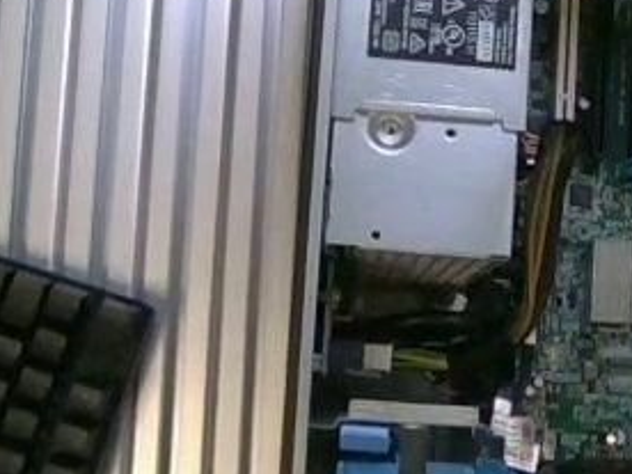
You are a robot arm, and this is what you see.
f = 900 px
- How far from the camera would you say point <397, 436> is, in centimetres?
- It's about 31 centimetres away.
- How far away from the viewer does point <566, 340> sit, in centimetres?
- Around 44 centimetres.
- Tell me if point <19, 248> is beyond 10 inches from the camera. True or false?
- True
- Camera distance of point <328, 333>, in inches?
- Roughly 13 inches from the viewpoint.
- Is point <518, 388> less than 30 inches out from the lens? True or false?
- True
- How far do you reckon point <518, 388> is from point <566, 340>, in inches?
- Looks like 3 inches.
